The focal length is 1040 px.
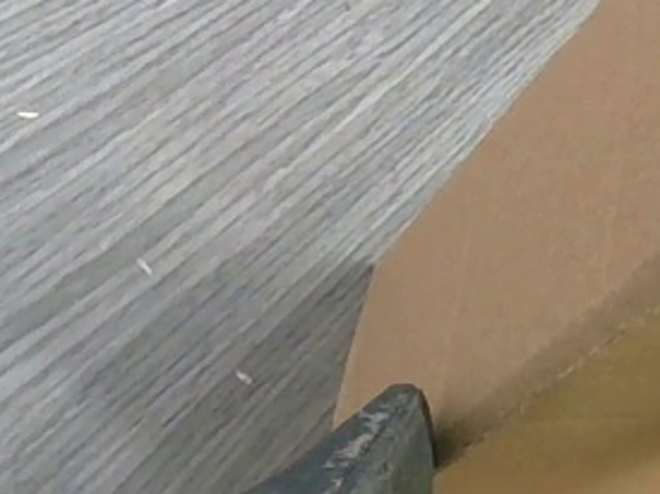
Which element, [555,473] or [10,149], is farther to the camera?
[10,149]

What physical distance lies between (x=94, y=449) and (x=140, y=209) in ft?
0.158

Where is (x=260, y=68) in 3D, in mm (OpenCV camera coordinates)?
(-14, -39, 238)

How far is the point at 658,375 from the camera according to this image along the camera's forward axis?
0.404ft

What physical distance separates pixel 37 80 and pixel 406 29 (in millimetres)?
88

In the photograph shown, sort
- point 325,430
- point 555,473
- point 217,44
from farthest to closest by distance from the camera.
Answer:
point 217,44 → point 325,430 → point 555,473

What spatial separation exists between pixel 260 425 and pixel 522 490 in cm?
5.6

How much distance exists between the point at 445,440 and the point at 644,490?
0.043 metres

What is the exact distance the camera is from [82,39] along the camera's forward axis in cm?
22.5

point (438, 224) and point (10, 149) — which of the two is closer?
point (438, 224)

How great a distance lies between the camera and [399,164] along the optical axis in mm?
240

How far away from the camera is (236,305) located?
0.683 feet

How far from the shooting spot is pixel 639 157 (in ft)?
0.384

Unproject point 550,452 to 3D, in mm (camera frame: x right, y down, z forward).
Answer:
(31, 29, 145)

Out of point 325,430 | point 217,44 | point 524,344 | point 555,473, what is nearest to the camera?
point 524,344

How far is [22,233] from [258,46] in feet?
0.227

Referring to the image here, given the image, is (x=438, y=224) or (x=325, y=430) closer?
(x=438, y=224)

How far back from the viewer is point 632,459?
15.1 centimetres

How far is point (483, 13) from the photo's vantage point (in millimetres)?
275

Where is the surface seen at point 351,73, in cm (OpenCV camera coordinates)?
(0.6, -4.0, 24.8)

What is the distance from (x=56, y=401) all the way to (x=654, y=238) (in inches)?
4.53

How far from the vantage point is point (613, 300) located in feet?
0.370

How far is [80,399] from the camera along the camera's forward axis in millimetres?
190
